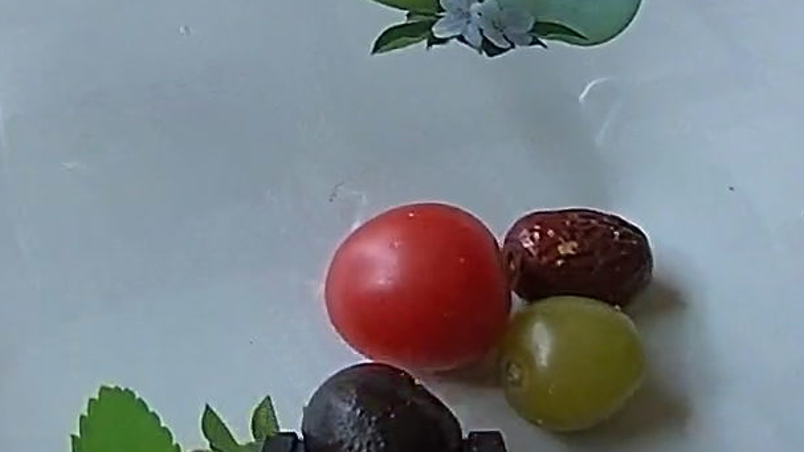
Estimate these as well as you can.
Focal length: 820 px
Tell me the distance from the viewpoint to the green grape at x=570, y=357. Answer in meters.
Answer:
0.129
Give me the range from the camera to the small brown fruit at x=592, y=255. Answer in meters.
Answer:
0.142
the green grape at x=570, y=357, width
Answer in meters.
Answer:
0.024
